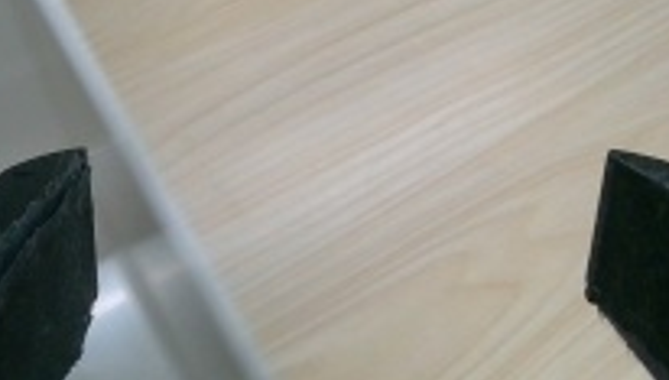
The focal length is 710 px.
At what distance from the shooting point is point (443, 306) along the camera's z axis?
0.280 metres

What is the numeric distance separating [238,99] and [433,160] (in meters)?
0.089

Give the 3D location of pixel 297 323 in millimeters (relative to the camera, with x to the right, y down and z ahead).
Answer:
(-15, 50, 270)

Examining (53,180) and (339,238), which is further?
(339,238)

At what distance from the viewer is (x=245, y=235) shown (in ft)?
0.923

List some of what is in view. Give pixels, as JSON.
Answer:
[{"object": "wall", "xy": [66, 66]}]

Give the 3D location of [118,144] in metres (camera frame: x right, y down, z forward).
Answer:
(-0.042, -0.009, 0.135)

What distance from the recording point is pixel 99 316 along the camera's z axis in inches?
10.11

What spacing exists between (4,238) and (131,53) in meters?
0.257

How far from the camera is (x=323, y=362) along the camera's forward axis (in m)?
0.265

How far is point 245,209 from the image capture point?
286 millimetres

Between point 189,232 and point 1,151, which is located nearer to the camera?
point 1,151

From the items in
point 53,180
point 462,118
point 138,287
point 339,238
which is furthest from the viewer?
point 462,118

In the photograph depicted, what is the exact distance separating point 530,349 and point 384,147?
0.099 metres

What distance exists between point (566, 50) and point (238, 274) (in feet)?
0.633

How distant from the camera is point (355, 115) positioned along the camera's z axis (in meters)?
0.312

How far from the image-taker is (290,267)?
27.8cm

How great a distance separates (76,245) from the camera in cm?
8.7
